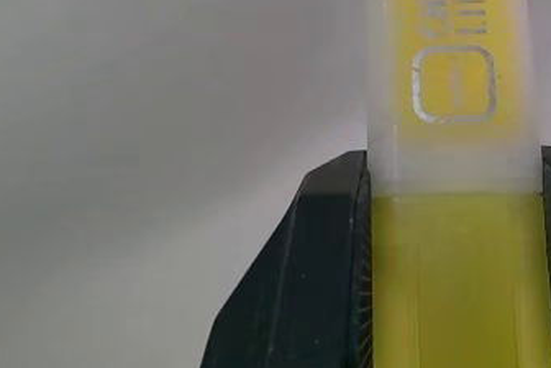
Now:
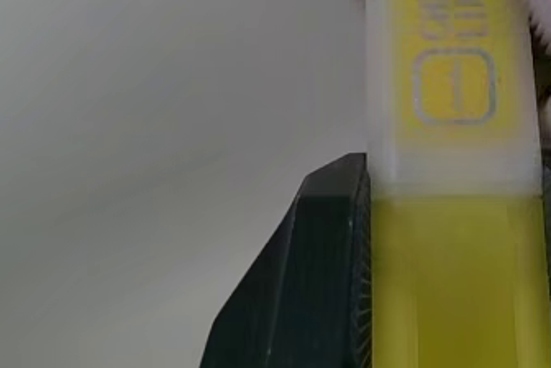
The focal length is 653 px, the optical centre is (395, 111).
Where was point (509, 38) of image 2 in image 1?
moved
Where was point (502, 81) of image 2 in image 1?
moved
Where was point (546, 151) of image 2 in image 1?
on the gripper
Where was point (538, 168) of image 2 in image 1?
on the gripper
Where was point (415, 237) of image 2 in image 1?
moved
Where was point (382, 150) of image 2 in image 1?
moved
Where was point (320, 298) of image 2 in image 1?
on the gripper
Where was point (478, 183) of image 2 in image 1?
moved
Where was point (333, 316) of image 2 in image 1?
on the gripper
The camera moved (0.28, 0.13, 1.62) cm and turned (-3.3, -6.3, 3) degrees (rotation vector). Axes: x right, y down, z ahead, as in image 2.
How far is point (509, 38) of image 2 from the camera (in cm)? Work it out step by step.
In image 1: it moved, so can't triangulate
Estimated depth ~ 9.2 cm
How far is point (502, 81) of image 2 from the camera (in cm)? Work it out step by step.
In image 1: it moved, so can't triangulate
Estimated depth ~ 9.1 cm
